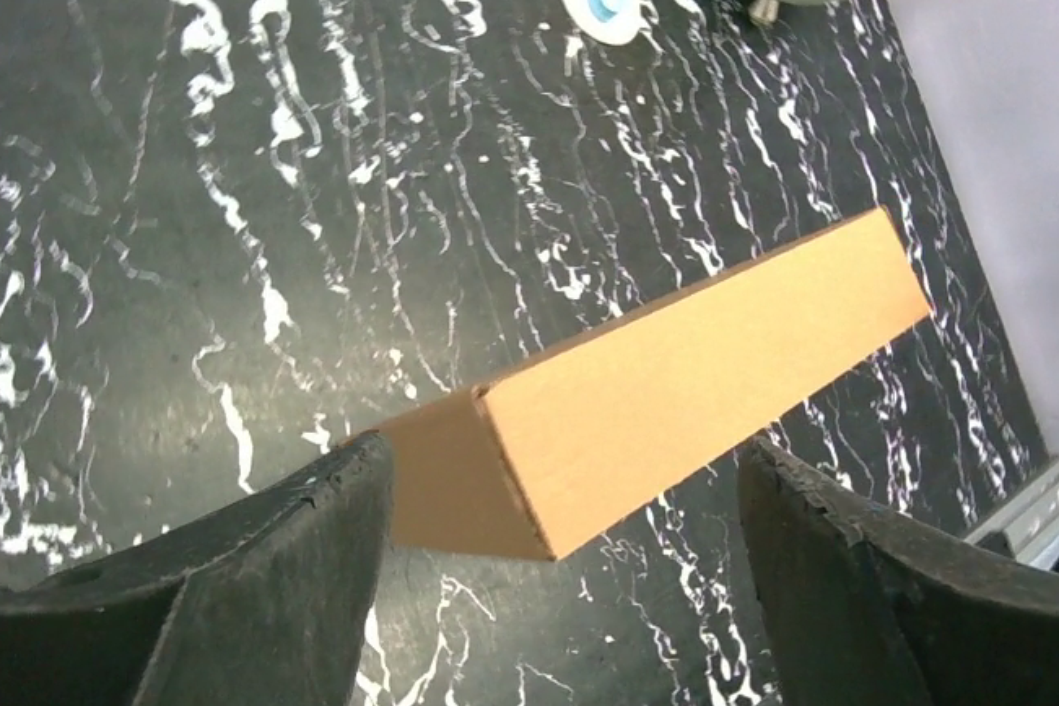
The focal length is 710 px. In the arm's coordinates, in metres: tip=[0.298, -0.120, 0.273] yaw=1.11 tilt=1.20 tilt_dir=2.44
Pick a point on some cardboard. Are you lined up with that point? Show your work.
Cardboard: pixel (545, 451)
Spot straight below the gripper: (306, 501)
Gap right in the image ≈ 0.037 m
Gap up in the image ≈ 0.009 m
Image right, in the arm's axes = (cos(yaw), sin(yaw)) = (cos(1.11), sin(1.11)) = (0.445, 0.896)
Image up, in the arm's axes = (-sin(yaw), cos(yaw)) = (-0.896, 0.445)
Move = gap right × image right + gap up × image up = 0.037 × (0.445, 0.896) + 0.009 × (-0.896, 0.445) = (0.008, 0.037) m
Goal = tip + move = (0.298, -0.120) + (0.008, 0.037) = (0.306, -0.083) m
Length of the move = √(0.008² + 0.037²) = 0.038 m
Lined up (within 0.02 m)? 0.038 ≥ 0.02, so no
